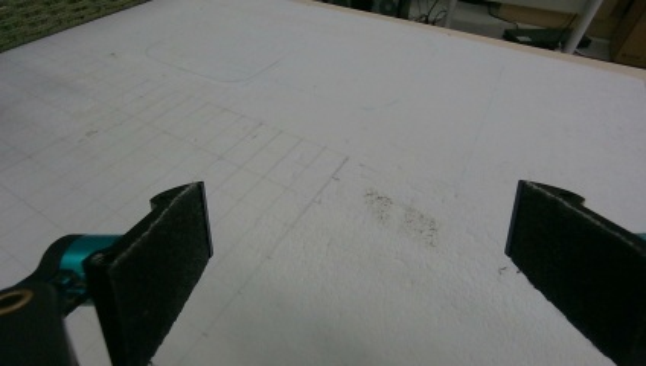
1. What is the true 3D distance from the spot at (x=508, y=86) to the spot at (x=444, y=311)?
Around 24.4 centimetres, point to point.
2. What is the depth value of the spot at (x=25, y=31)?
Its depth is about 36.0 centimetres.
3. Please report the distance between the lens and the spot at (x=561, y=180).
It's about 22.2 centimetres away.
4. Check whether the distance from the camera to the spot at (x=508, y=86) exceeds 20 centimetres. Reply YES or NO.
YES
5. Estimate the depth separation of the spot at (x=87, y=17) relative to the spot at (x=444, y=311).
Close to 25.0 centimetres.
